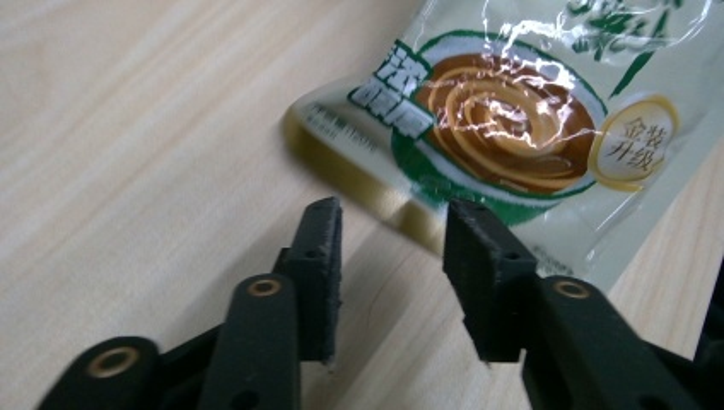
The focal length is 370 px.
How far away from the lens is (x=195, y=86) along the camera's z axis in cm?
13.9

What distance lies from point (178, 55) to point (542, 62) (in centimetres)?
13.3

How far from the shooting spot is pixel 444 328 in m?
0.12

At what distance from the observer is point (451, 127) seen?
0.412ft

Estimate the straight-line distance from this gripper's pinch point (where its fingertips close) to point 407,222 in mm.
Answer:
19

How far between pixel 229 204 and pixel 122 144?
0.142ft

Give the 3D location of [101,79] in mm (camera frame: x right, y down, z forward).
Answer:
(-95, -46, 134)

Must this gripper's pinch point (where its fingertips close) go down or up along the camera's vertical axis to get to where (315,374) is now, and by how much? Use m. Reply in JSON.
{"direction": "down", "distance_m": 0.044}

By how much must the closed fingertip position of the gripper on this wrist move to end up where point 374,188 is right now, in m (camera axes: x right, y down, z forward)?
(-0.005, -0.013, 0.018)

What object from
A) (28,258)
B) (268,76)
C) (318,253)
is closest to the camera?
(318,253)

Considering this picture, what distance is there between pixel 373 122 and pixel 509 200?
0.06m

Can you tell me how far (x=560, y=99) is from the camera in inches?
5.00

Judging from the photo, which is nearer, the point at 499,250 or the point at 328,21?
the point at 499,250

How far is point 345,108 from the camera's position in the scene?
0.13 metres

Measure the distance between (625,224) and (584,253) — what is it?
0.02 meters

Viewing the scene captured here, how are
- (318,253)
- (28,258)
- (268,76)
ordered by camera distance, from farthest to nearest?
(268,76), (28,258), (318,253)

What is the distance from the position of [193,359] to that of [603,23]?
0.15 metres

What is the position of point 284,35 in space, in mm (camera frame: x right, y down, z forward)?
(-32, -70, 153)

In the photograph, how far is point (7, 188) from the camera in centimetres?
11.5

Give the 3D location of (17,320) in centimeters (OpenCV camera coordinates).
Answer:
(-9.9, 3.3, 10.5)

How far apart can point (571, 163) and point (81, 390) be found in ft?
0.47

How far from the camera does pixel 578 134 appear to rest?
129 millimetres

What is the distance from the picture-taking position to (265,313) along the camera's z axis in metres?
0.06

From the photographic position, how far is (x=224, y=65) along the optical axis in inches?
5.65

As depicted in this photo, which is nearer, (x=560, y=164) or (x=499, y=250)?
(x=499, y=250)

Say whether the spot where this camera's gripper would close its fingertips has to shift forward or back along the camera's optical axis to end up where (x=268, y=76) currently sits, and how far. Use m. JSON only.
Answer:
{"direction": "forward", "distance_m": 0.031}

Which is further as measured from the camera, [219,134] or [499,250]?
[219,134]
